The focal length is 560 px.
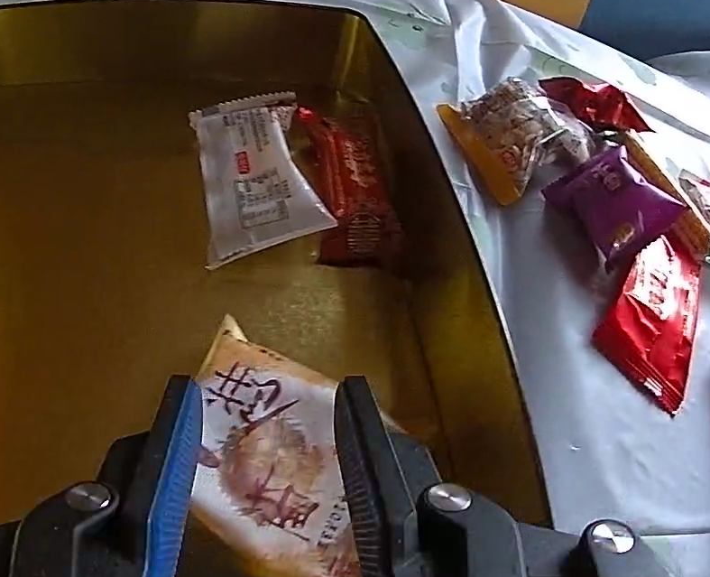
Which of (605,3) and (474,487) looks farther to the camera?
(605,3)

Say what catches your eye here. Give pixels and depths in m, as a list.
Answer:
- pale snack packet (281, 480): 0.148 m

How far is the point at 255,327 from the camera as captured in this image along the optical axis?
20.4 centimetres

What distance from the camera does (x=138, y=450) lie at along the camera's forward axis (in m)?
0.085

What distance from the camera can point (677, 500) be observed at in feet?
0.672

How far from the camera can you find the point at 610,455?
209 millimetres

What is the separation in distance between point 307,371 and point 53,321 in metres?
0.098

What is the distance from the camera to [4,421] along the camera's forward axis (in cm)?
15.8

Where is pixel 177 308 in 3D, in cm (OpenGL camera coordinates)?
(-6.6, -0.8, -20.0)

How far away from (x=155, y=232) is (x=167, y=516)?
0.163 meters

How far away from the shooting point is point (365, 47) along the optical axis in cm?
25.6

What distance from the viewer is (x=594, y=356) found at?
0.236m

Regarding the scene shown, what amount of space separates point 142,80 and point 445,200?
0.176 meters

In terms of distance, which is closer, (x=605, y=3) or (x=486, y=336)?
(x=486, y=336)

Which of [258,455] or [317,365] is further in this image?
[317,365]

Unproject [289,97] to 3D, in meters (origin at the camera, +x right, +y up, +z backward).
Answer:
(-0.029, 0.089, -0.248)

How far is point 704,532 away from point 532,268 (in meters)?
0.155

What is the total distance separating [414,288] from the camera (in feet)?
0.718
